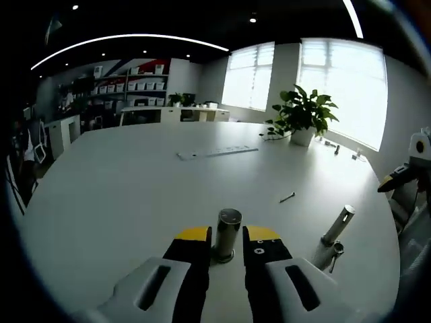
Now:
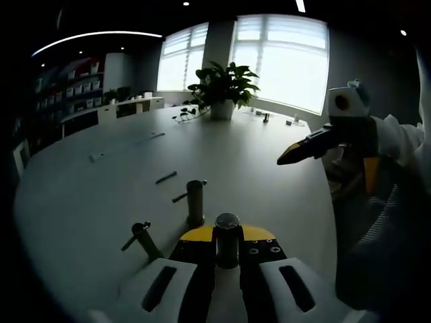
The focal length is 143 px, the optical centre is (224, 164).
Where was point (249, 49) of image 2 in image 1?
[315, 74]
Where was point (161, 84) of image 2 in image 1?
[226, 97]
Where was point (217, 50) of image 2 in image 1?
[285, 72]
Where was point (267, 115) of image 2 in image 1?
[338, 147]
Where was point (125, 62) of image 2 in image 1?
[191, 69]
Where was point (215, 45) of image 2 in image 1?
[282, 66]
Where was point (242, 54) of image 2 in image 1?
[308, 79]
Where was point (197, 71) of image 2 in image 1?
[282, 93]
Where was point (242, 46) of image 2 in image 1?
[309, 70]
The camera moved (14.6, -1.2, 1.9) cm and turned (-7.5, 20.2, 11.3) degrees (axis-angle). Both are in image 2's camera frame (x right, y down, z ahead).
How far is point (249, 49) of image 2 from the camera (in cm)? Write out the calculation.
Same point in image 1: (315, 74)
Lens distortion: too large to triangulate
Estimated depth ≈ 193.5 cm
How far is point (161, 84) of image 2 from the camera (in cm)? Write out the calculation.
Same point in image 1: (226, 97)
Lens distortion: too large to triangulate
Estimated depth ≈ 335.8 cm
